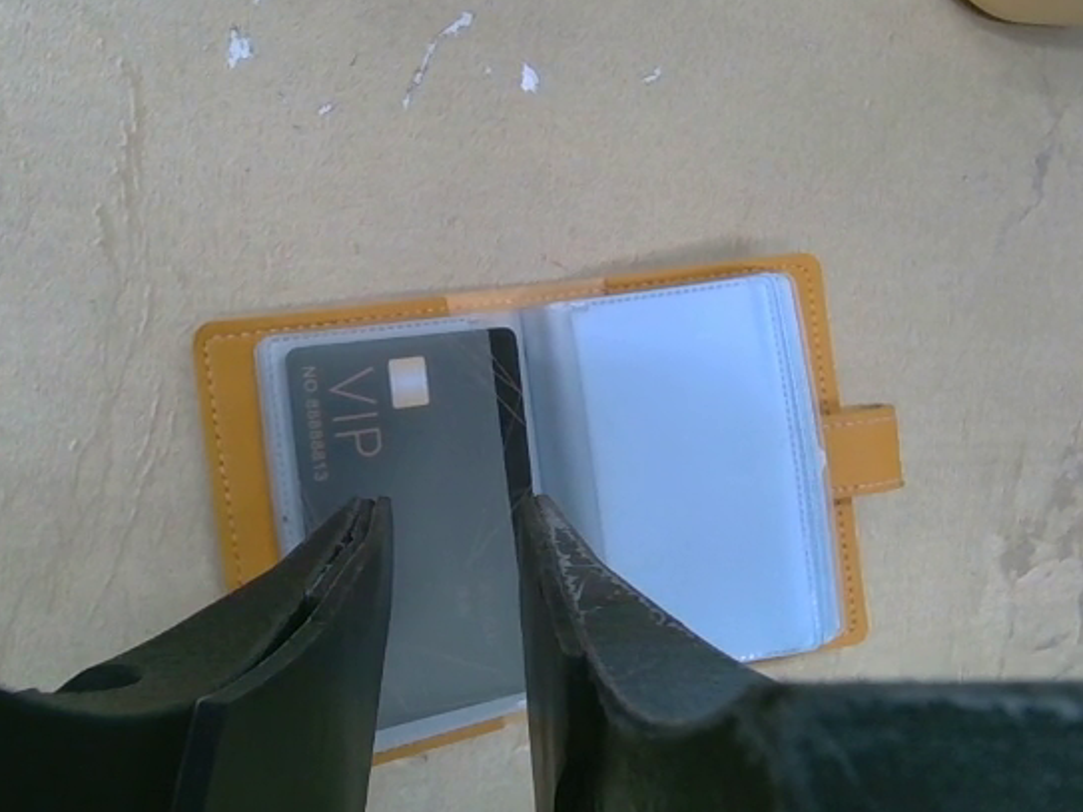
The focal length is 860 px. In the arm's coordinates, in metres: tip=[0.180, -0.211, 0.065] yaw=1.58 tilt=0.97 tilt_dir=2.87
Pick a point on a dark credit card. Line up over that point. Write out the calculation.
Dark credit card: at (405, 404)
Where the gripper would land: (375, 500)
Offset right in the picture ≈ 0.003 m
Offset up in the picture ≈ 0.022 m
Picture right, in the arm's axes = (cos(yaw), sin(yaw)) = (cos(1.58), sin(1.58)) = (-0.009, 1.000)
Picture up, in the arm's axes = (-sin(yaw), cos(yaw)) = (-1.000, -0.009)
Move = offset right × picture right + offset up × picture up = 0.003 × (-0.009, 1.000) + 0.022 × (-1.000, -0.009) = (-0.022, 0.003) m
Goal = tip + move = (0.180, -0.211) + (-0.022, 0.003) = (0.158, -0.208) m
Distance to move = √((-0.022)² + 0.003²) = 0.022 m
Lined up before moving (within 0.02 m)? 0.022 ≥ 0.02, so no
